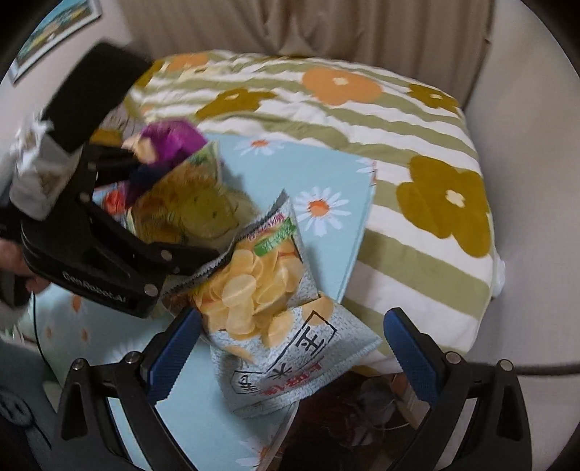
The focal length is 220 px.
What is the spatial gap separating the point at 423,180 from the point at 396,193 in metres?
0.087

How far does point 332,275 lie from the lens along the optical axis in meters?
0.173

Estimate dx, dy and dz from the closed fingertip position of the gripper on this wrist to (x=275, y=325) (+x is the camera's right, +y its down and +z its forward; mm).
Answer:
(-9, 4, -19)

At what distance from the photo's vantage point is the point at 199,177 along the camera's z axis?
149mm

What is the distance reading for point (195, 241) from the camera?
0.493 ft

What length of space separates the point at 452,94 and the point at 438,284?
1051 mm

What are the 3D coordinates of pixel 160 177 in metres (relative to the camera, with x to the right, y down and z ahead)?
(-0.110, -0.059, 0.158)

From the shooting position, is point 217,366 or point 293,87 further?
point 293,87

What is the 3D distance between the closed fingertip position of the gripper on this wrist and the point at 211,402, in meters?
0.104

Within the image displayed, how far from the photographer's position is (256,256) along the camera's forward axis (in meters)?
0.120

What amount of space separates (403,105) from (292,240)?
718 millimetres

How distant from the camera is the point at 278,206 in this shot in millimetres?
128

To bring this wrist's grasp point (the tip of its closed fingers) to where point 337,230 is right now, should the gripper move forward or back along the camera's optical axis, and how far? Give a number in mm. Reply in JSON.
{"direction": "forward", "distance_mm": 59}

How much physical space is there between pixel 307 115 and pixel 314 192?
46.1 centimetres

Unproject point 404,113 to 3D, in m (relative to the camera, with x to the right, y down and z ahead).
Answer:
(0.350, -0.415, 0.531)

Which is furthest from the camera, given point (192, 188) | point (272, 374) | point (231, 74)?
point (231, 74)

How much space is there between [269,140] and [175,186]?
15.8 centimetres

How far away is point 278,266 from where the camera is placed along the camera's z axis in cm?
11.5

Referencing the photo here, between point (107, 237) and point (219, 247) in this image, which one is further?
point (219, 247)

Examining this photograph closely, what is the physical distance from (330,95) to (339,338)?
28.69 inches

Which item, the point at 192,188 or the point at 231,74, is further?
the point at 231,74

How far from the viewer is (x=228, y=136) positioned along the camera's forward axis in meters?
0.278

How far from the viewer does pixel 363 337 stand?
12.3cm

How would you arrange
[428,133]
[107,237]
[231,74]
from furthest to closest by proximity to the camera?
1. [231,74]
2. [428,133]
3. [107,237]

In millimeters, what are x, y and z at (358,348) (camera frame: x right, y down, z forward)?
(41, 61, 122)

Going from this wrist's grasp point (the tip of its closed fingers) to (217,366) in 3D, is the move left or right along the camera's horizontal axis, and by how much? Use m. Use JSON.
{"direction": "left", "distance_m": 0.048}

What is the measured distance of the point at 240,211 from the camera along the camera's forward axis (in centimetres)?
15.3
